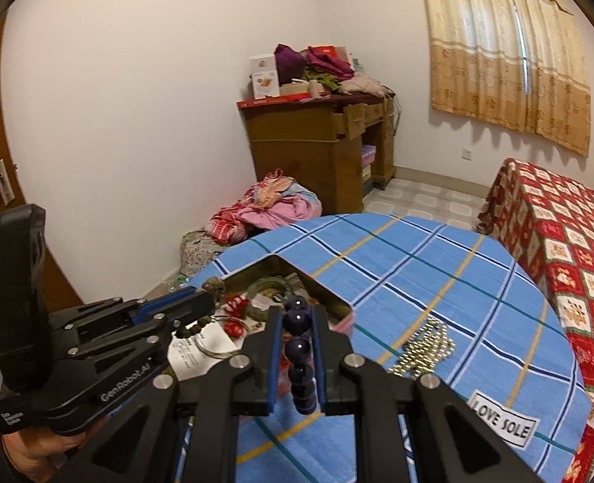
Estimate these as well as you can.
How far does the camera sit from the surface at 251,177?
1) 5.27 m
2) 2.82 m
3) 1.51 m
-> 3) 1.51 m
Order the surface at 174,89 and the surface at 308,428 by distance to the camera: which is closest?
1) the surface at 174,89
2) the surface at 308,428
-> 2) the surface at 308,428
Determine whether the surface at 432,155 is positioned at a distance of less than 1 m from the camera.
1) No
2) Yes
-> 1) No
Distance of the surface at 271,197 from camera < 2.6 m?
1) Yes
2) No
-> 1) Yes
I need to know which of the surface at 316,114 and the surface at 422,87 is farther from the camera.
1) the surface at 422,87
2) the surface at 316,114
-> 1) the surface at 422,87
